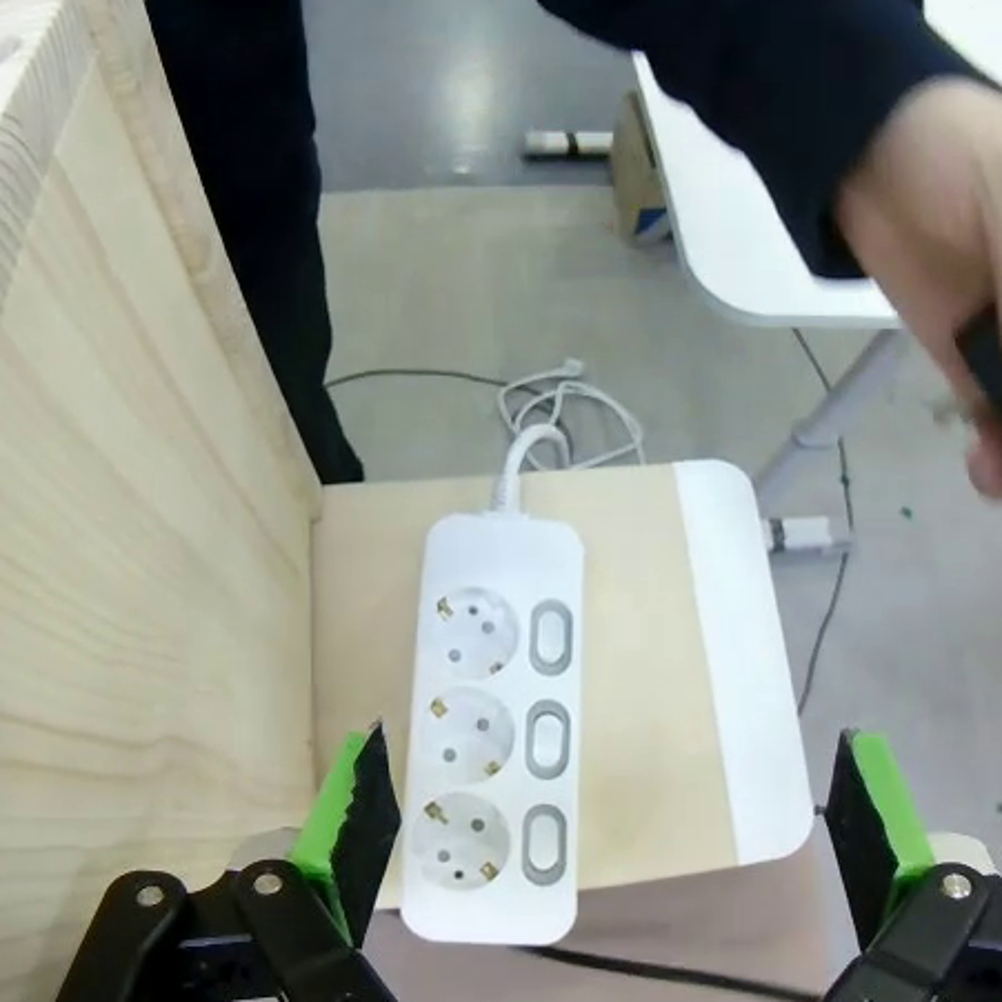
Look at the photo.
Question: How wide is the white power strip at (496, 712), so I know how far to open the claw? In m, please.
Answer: 0.066

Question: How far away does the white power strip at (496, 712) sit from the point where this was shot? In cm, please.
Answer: 30.9

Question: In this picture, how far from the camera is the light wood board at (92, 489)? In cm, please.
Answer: 12.8

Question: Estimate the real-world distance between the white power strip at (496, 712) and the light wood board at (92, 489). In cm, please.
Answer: 20.6

